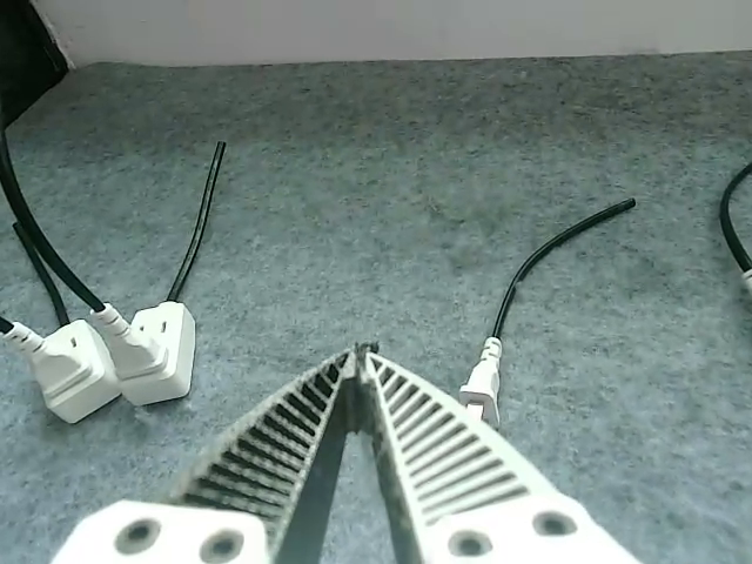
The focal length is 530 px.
<question>In photo terms, if a rope tied to the plug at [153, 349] is pulled leftwards, does the plug move away from the centre or toward the centre?
A) away from the centre B) toward the centre</question>
<answer>A)</answer>
<question>With the camera turning rightward, would whatever is at the centre of the current view leave the shot earlier or later than the plug?
A) earlier B) later</question>
<answer>B)</answer>
